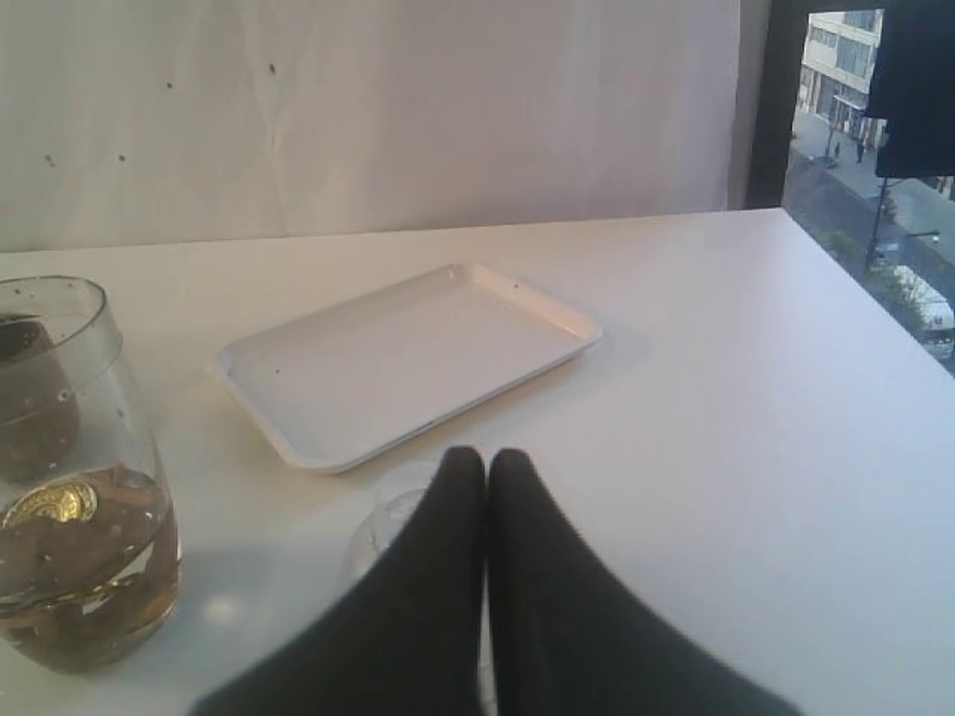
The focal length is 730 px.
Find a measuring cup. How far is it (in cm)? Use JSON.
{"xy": [67, 476], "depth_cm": 27.2}
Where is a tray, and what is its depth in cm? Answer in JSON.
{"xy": [402, 360], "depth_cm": 52.1}
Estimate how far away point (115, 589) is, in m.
0.301
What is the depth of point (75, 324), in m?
0.301
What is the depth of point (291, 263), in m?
0.696
